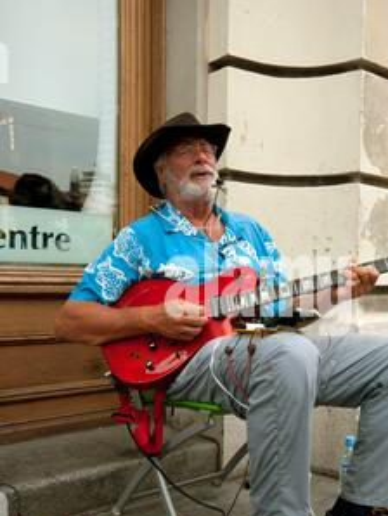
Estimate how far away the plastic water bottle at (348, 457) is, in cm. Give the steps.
Edge pixels: (352, 434), (340, 486)
Physical size ≈ 27.0 cm
Size in pixels = √((352 - 340)² + (486 - 434)²) = 53 px
Focal length ≈ 570 px
Distance = focal length × physical size / size in pixels = 570 × 27.0 / 53 = 290.4 cm
